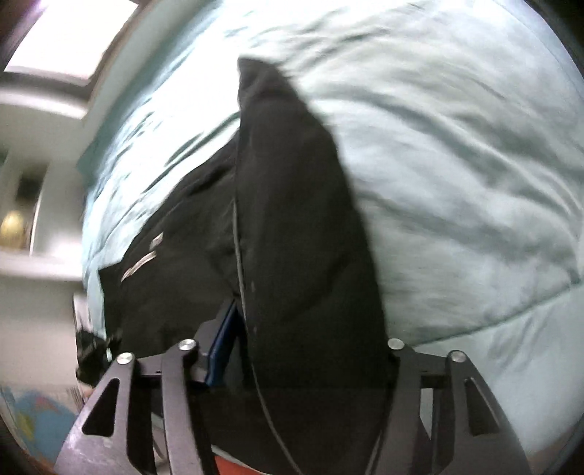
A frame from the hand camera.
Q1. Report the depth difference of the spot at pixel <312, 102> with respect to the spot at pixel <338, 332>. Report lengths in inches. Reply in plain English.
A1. 4.8 in.

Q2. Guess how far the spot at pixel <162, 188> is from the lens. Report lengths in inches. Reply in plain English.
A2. 15.3 in, roughly.

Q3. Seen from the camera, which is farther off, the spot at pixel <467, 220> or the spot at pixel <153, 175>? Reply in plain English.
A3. The spot at pixel <153, 175> is more distant.

